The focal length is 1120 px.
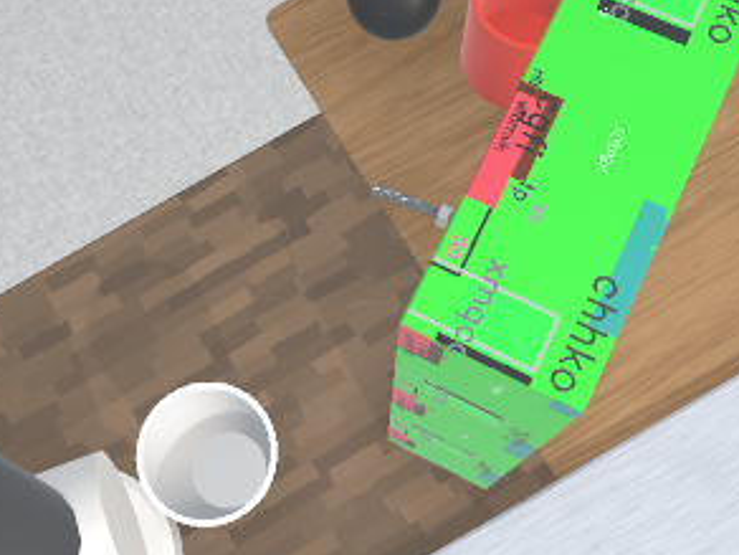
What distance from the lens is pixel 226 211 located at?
2.149 ft

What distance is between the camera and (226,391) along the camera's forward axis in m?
0.54

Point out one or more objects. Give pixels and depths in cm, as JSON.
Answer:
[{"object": "box", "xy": [596, 145], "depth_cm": 34.7}, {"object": "cup", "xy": [206, 454], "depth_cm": 61.5}]

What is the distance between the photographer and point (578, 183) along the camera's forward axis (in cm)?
34.4

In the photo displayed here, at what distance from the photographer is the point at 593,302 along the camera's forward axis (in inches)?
13.16

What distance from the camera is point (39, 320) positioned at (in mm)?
639
